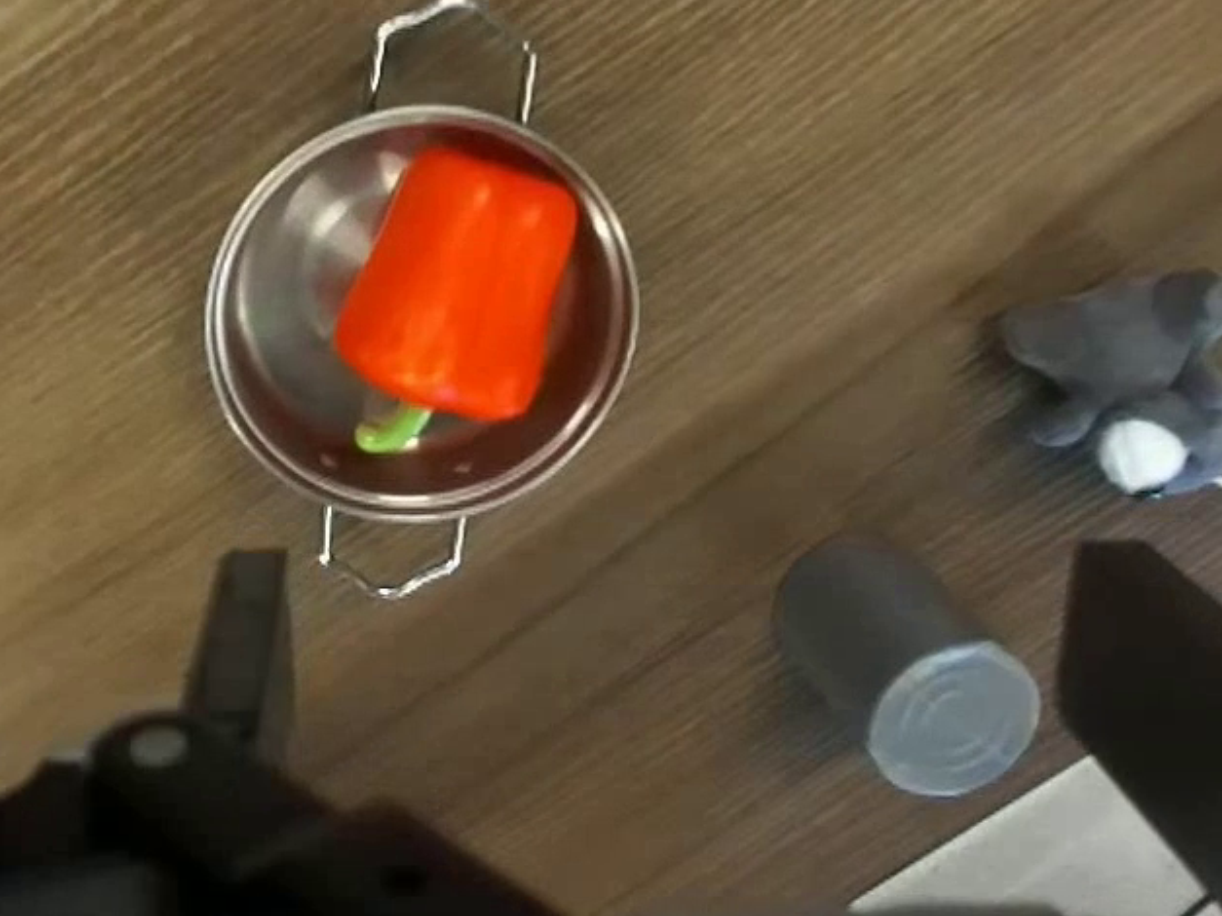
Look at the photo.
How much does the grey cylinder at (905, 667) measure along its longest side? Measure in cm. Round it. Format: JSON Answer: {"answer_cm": 8}
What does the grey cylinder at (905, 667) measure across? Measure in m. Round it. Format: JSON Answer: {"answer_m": 0.04}
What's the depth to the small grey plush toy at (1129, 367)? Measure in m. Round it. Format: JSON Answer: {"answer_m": 0.36}
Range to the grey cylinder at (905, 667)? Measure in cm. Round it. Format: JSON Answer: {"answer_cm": 34}
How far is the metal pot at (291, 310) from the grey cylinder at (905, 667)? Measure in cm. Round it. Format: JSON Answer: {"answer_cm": 17}
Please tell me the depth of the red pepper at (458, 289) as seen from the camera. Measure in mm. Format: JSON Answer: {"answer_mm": 317}
